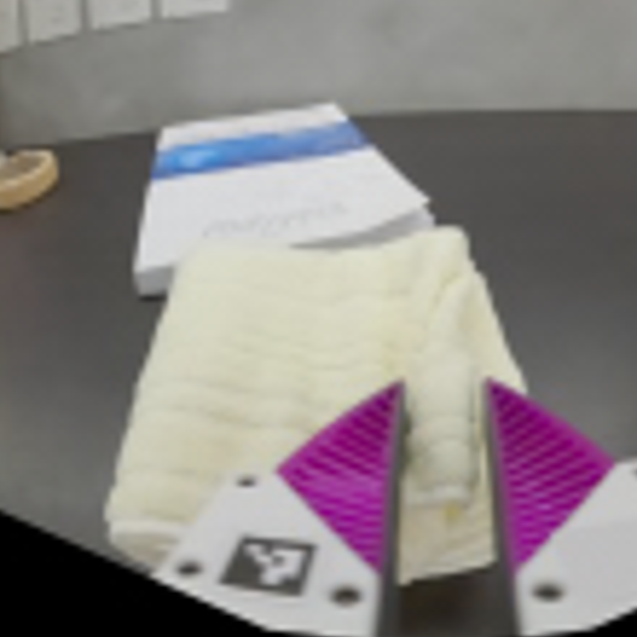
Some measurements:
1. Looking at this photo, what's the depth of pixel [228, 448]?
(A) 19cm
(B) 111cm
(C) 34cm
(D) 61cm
(A) 19cm
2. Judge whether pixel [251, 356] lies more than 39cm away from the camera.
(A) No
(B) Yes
(A) No
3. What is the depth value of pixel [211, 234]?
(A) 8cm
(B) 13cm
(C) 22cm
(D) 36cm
(D) 36cm
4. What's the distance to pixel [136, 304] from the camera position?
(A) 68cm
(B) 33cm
(B) 33cm
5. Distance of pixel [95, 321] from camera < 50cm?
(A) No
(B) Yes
(B) Yes
